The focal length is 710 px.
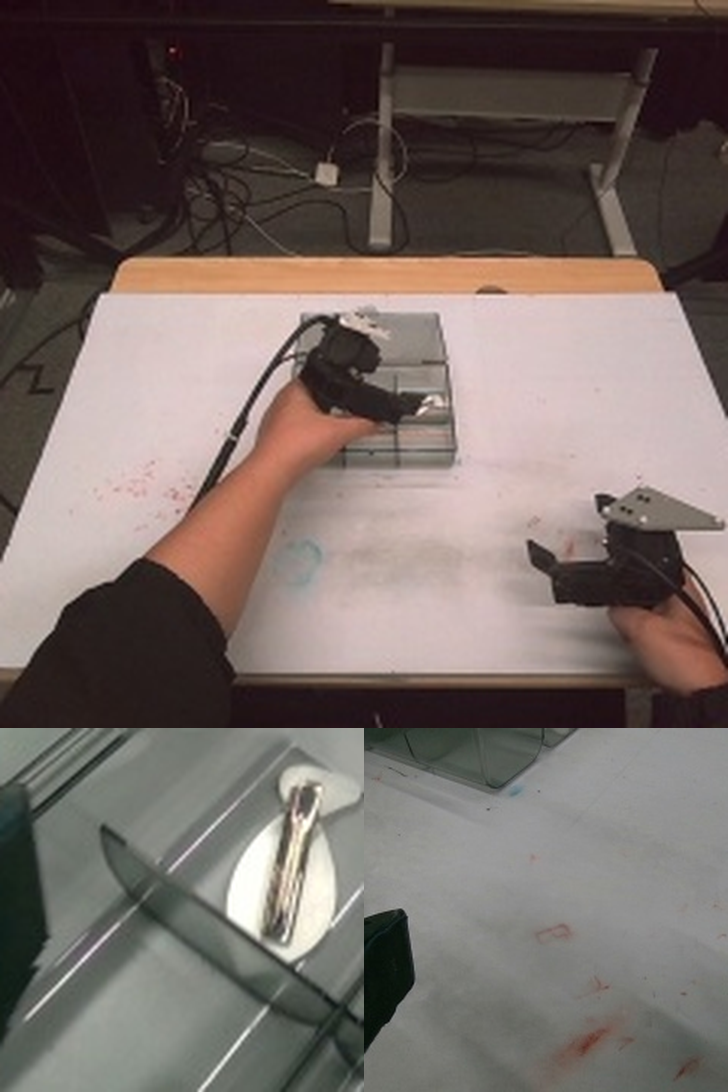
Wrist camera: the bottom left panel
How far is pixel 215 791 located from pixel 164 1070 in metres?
0.069

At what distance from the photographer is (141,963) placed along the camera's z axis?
0.157 metres

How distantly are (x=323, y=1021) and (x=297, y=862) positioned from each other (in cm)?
4.2

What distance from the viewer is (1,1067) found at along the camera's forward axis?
0.148 meters

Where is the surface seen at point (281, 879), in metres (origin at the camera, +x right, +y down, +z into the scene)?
(0.023, -0.007, 0.162)

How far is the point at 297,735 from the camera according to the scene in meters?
0.181

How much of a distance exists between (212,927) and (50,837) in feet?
0.115

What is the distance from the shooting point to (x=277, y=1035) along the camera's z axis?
0.150 meters

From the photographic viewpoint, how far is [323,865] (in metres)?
0.166

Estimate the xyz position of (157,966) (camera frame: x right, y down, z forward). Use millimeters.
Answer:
(-5, 12, 157)

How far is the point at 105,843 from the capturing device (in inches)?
5.78

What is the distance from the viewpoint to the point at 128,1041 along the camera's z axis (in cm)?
15.0

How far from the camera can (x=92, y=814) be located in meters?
0.141

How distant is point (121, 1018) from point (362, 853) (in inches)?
2.72

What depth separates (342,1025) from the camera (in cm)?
13.3

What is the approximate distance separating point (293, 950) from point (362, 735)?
54 mm

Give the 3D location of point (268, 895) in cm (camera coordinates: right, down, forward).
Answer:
(2.0, -0.3, 16.2)

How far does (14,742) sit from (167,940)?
65 mm
